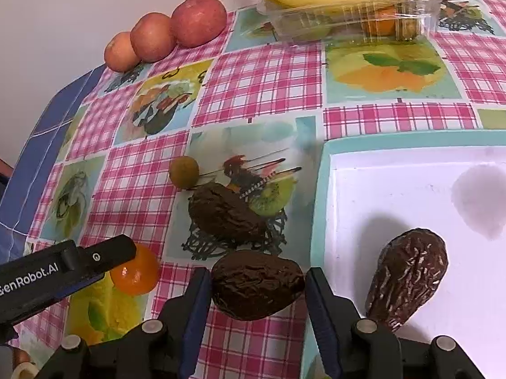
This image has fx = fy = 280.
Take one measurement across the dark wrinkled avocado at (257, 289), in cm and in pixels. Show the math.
Actual size ≈ 3.1 cm
Opposite edges: (257, 251), (257, 320)
Size in pixels = 320 - 251 = 69 px
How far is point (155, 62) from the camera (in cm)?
36.0
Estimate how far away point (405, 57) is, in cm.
19.6
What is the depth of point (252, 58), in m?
0.269
